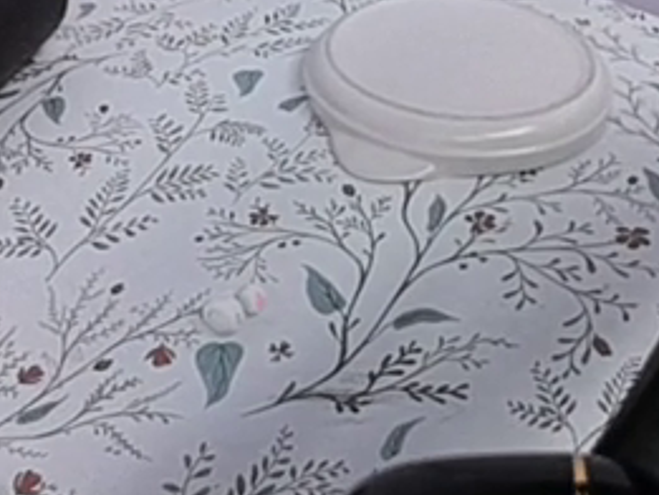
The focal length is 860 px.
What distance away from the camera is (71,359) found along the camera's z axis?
34.7 cm

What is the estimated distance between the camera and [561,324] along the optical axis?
359 millimetres

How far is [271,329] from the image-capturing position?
360mm

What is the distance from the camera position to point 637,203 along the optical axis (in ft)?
1.392

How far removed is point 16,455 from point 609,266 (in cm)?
27.2

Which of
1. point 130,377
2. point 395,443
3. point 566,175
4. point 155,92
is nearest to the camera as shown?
point 395,443

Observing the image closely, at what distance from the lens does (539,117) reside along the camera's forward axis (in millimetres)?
440

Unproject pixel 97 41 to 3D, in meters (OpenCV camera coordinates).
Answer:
(-0.159, -0.134, 0.556)

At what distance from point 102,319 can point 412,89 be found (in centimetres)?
20.6

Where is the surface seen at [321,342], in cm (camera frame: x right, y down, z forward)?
(-0.3, 3.9, 35.5)

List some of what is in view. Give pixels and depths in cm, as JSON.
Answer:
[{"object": "white round disc", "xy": [458, 87], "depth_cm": 46.1}]

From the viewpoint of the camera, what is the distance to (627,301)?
0.369 metres

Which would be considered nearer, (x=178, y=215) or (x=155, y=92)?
(x=178, y=215)

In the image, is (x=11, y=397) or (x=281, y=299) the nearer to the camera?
(x=11, y=397)

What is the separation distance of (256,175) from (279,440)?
0.167 m

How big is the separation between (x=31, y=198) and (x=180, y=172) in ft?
0.260

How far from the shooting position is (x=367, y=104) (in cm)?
44.8

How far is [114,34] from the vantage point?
564mm
